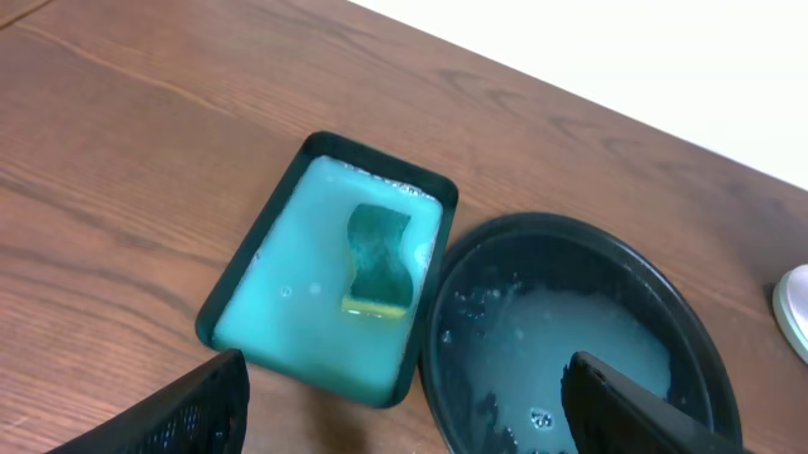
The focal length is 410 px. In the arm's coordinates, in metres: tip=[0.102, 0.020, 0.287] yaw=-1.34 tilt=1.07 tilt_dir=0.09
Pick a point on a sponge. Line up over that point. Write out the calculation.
Sponge: pixel (380, 291)
Where the gripper would land: below the picture
Error right in the picture ≈ 0.045 m
Error up in the picture ≈ 0.148 m
Picture right, in the arm's axes = (cos(yaw), sin(yaw)) = (cos(-1.34), sin(-1.34)) = (0.229, -0.973)
Picture up, in the arm's axes = (-sin(yaw), cos(yaw)) = (0.973, 0.229)
Move = error right · picture right + error up · picture up = 0.045 · (0.229, -0.973) + 0.148 · (0.973, 0.229) = (0.154, -0.010) m
New position = tip + move = (0.102, 0.020) + (0.154, -0.010) = (0.256, 0.010) m
Distance to move = √(0.154² + (-0.010)²) = 0.154 m
Lined up before the move (within 0.02 m)? 0.154 ≥ 0.02, so no
